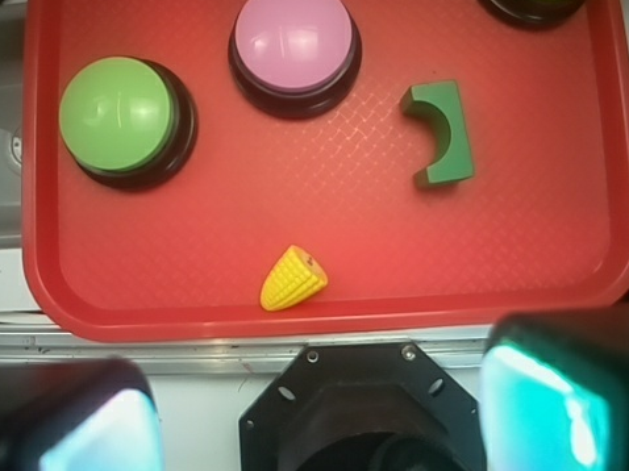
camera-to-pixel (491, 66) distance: 29.9 cm
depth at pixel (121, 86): 26.1 cm
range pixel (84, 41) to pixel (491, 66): 28.8 cm
